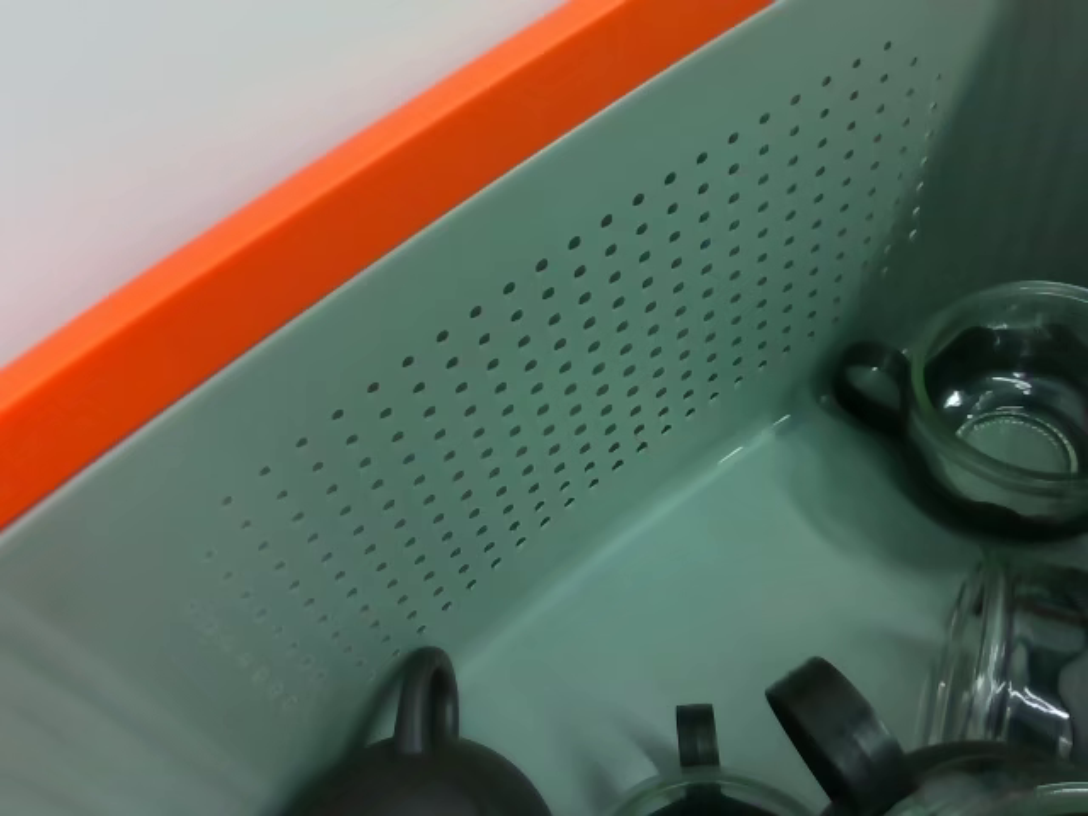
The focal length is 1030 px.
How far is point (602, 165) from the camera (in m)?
0.24
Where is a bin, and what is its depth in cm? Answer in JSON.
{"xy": [561, 442], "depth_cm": 29.8}
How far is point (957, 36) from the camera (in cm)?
28.2
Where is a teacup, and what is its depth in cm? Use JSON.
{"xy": [995, 417], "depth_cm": 34.8}
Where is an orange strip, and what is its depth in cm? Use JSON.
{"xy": [308, 238], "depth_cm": 19.9}
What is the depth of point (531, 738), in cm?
31.9
